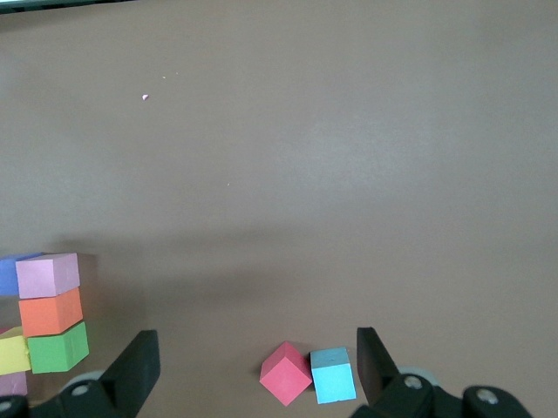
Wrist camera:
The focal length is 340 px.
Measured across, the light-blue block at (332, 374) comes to 6.1 cm.
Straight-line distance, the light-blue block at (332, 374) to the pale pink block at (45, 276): 47.7 cm.
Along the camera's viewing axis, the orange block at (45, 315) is 52.8 cm out.
